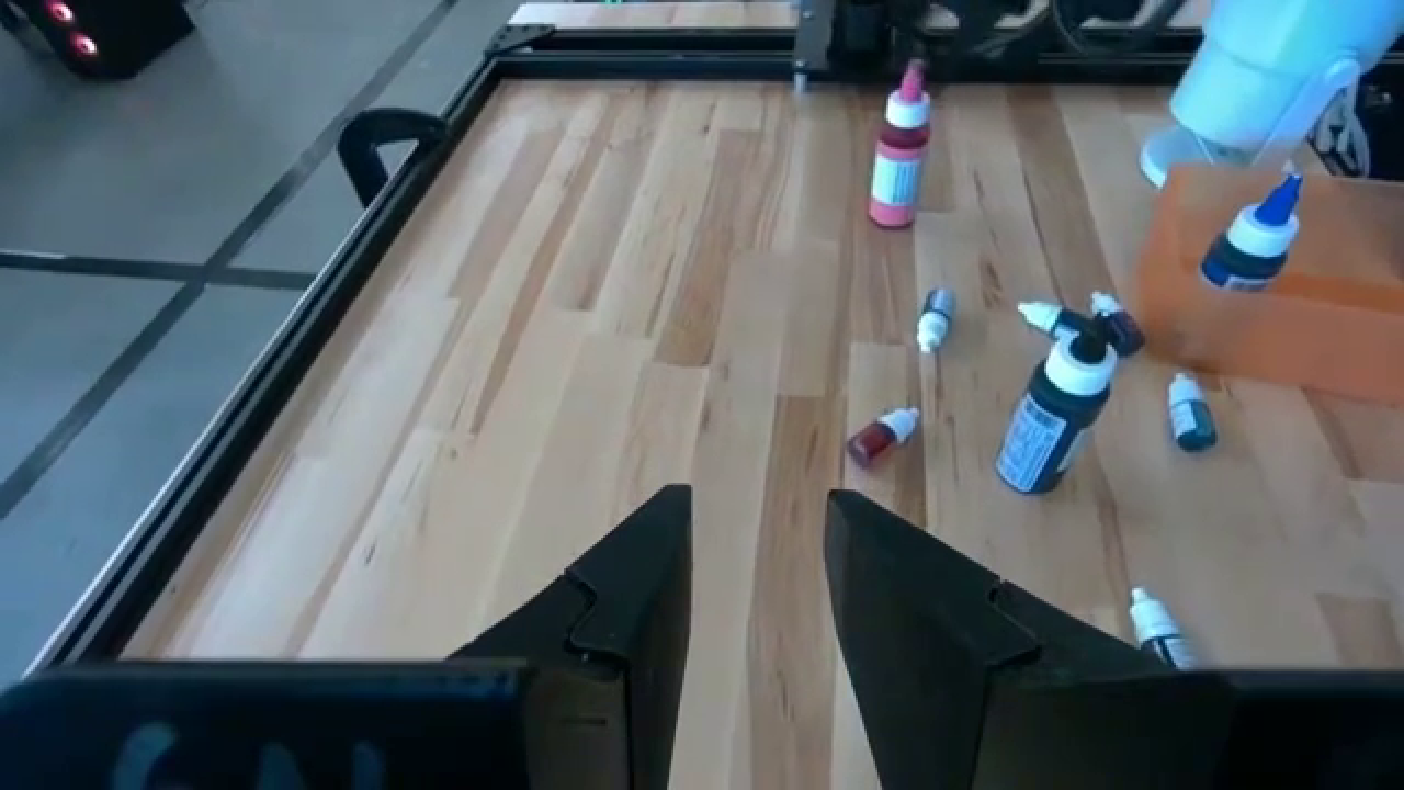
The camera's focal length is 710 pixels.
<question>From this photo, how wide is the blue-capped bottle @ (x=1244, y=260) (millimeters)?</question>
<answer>about 33 mm</answer>
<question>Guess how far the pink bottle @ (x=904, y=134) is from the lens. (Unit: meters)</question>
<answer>about 0.474 m</answer>
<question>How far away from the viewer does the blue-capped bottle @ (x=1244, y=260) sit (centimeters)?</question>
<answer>about 37.1 cm</answer>
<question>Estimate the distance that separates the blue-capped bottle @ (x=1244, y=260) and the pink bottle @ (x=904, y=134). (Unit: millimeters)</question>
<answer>about 210 mm</answer>
